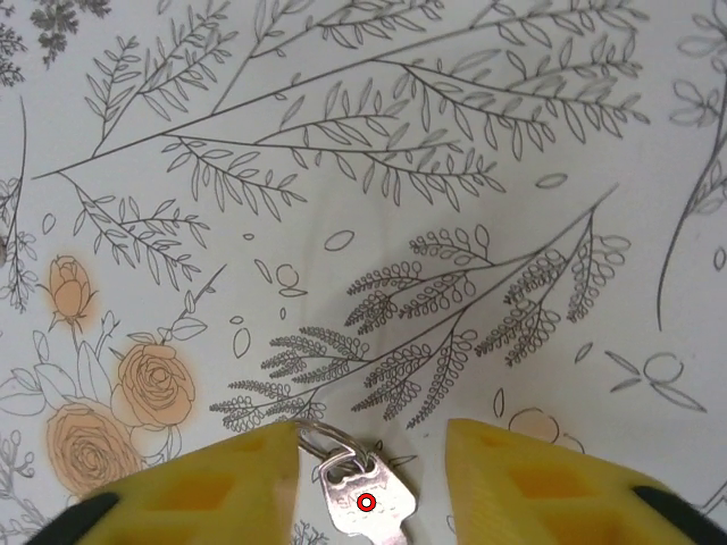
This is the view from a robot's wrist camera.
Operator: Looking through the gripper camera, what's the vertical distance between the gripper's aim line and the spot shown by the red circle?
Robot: 0.030 m down
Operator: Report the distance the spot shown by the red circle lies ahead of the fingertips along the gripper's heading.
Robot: 0.008 m
